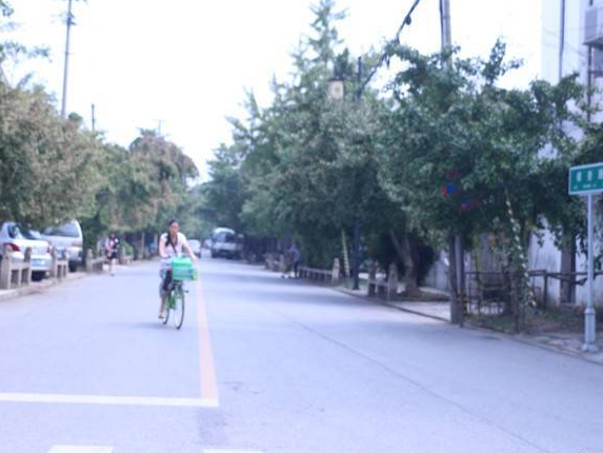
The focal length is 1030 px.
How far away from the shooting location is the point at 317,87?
39.8m

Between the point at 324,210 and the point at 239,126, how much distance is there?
93.7 ft

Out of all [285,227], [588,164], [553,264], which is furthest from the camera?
[285,227]

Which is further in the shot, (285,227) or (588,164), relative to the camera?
(285,227)

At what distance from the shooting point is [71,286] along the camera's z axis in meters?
33.7

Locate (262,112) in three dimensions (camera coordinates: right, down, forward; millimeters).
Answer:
(-2312, -6782, 61097)

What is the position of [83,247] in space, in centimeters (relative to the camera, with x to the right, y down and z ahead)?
(-974, 92, 4592)

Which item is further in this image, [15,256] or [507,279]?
[15,256]

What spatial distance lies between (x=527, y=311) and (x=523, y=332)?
599 mm

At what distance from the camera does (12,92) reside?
86.6ft

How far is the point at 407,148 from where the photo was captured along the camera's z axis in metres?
21.2

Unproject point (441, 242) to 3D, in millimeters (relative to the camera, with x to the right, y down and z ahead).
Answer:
(3245, 377, 24022)

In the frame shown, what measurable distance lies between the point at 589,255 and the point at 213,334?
21.7 ft

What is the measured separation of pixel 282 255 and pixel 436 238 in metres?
40.5

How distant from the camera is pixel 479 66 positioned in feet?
72.1

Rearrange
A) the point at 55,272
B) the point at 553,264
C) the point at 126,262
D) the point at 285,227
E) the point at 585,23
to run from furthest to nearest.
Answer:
the point at 126,262
the point at 285,227
the point at 55,272
the point at 553,264
the point at 585,23

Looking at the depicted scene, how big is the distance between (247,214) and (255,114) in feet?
25.0

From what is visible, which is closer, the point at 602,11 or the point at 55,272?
the point at 602,11

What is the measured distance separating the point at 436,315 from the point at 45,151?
11222mm

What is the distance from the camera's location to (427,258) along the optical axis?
36.8 meters

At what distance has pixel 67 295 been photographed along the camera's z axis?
28.2 meters

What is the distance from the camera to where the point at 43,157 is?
89.0 feet

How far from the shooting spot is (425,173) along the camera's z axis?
2068 cm
